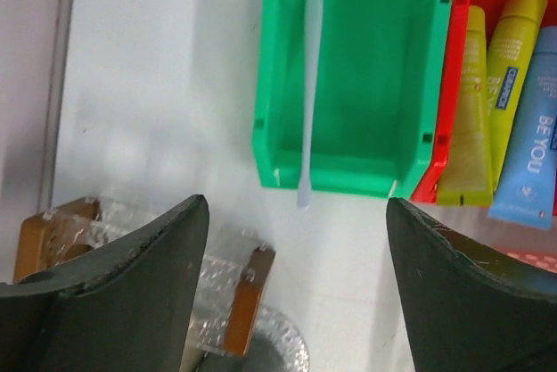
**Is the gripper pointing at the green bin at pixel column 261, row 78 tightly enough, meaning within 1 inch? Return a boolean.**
false

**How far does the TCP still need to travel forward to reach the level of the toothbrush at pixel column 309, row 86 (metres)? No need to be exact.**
0.15 metres

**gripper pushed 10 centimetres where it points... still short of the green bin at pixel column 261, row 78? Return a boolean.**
true

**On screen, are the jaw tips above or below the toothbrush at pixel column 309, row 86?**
below

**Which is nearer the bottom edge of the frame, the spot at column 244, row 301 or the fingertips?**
the spot at column 244, row 301

